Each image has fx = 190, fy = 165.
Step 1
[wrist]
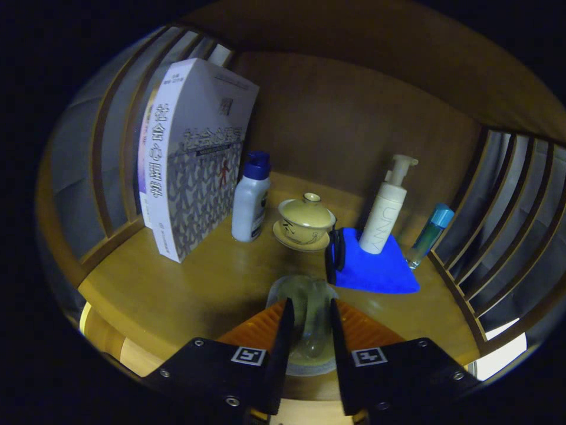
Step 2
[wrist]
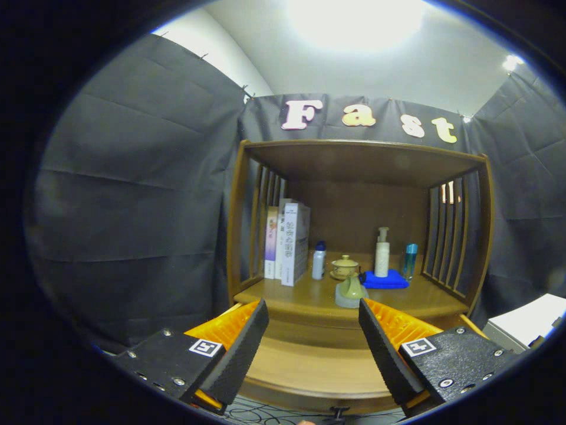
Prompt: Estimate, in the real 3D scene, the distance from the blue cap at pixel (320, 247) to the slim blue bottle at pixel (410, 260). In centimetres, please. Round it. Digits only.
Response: 28

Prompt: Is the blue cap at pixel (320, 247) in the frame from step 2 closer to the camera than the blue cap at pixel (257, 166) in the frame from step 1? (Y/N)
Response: N.

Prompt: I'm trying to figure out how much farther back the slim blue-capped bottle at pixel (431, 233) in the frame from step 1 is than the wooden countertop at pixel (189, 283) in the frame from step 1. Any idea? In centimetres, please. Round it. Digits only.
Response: 5

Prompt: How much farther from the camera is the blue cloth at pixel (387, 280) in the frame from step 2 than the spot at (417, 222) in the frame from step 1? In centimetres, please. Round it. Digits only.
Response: 13

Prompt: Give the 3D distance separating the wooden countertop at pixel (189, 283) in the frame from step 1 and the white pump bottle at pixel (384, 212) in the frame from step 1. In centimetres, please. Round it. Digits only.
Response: 27

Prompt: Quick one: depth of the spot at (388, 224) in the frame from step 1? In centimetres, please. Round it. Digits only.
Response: 25

